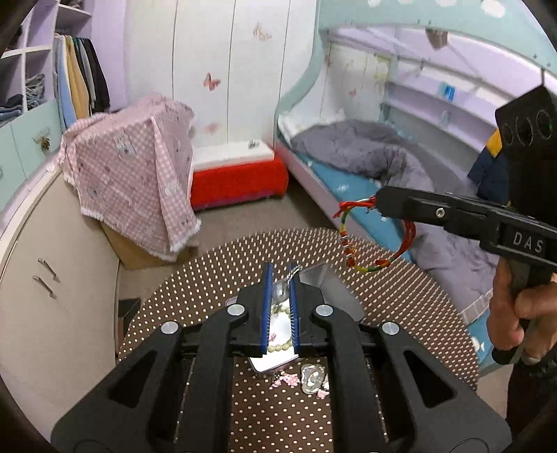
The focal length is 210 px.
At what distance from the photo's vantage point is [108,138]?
60.3 cm

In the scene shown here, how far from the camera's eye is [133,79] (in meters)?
0.950

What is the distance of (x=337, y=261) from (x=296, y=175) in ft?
3.702

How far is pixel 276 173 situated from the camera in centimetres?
148.4

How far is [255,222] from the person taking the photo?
146.1 cm

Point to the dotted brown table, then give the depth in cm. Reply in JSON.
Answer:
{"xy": [400, 296], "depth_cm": 30.6}

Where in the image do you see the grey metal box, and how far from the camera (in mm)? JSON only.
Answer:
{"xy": [332, 291], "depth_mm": 244}

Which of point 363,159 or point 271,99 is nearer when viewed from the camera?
point 363,159

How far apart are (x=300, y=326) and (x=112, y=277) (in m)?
1.243

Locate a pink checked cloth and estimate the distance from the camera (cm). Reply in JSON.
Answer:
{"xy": [139, 174], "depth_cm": 73.9}

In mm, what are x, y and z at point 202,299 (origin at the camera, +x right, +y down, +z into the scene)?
(-113, 124, 286)

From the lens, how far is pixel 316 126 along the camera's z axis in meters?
1.480

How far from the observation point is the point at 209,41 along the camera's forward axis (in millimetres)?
1018

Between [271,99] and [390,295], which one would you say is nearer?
[390,295]

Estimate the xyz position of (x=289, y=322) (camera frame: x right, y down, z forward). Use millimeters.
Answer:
(13, 145, 269)

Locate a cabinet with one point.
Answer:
[59,289]

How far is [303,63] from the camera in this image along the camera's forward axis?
4.391 feet

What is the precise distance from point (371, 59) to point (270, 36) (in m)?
0.956

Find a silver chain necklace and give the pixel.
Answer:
(291, 274)

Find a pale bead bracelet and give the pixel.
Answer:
(283, 347)

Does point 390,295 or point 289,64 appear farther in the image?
point 289,64

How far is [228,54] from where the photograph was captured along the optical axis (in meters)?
1.126

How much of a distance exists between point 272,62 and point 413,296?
1.600 meters
